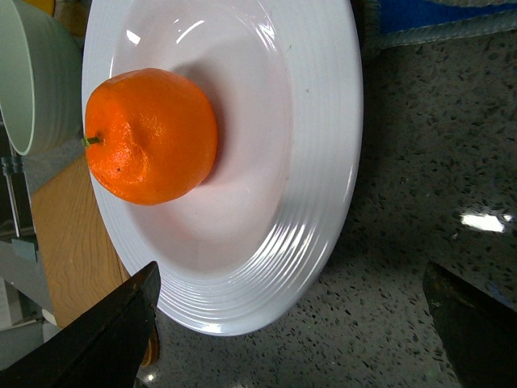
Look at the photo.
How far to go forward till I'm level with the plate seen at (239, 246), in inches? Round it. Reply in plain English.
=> Only counting the approach direction, the plate seen at (239, 246) is forward of the fingertip plane by 2 in.
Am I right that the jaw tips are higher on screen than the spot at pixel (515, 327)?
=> Yes.
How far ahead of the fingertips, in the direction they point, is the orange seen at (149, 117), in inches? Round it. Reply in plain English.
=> For the fingertips to be even with the orange seen at (149, 117), the arm must advance 3 in.
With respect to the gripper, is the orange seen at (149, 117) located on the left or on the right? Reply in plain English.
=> The lateral correction needed for the orange seen at (149, 117) is to the left.
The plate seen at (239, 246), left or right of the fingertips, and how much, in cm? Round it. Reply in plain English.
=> I need to move sideways to line up with the plate seen at (239, 246), and the move is 2 cm to the left.
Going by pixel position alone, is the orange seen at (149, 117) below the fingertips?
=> No.
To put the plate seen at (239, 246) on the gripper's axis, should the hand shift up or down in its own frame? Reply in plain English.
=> For pointing at the plate seen at (239, 246), the required vertical shift in the tool frame is down.
